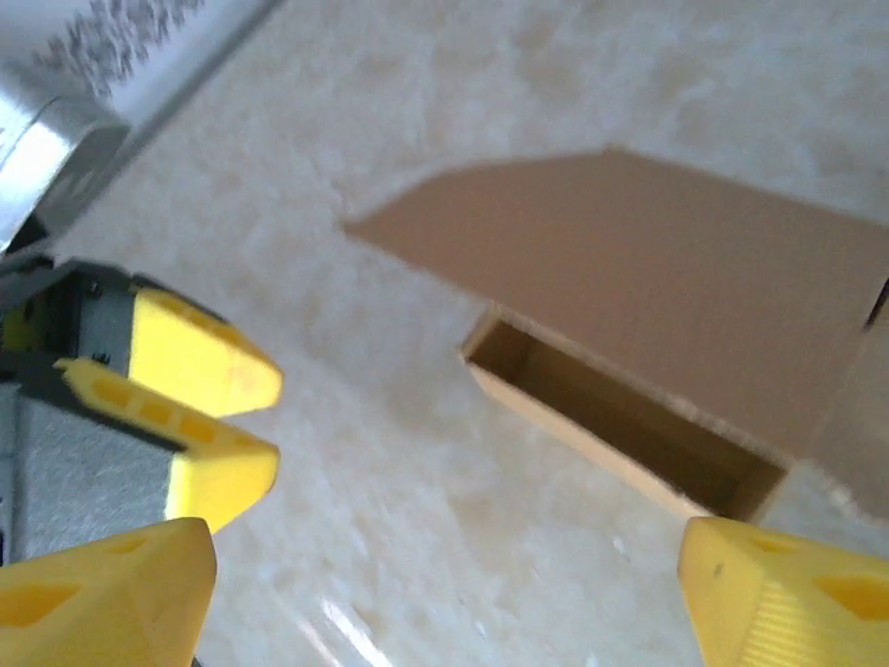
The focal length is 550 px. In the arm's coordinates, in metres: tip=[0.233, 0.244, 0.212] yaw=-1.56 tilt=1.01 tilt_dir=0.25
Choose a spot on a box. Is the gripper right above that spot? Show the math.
Box: at (684, 323)
Going straight down, the gripper lands at: (594, 608)
Offset right in the image ≈ 0.051 m
Offset up in the image ≈ 0.057 m
Image right, in the arm's axes = (cos(yaw), sin(yaw)) = (cos(-1.56), sin(-1.56)) = (0.011, -1.000)
Image up, in the arm's axes = (-sin(yaw), cos(yaw)) = (1.000, 0.011)
Move = offset right · image right + offset up · image up = 0.051 · (0.011, -1.000) + 0.057 · (1.000, 0.011) = (0.058, -0.050) m
New position = tip + move = (0.233, 0.244) + (0.058, -0.050) = (0.291, 0.194) m
Length of the move = √(0.058² + (-0.050)²) = 0.077 m
Lined up (within 0.02 m)? 0.077 ≥ 0.02, so no
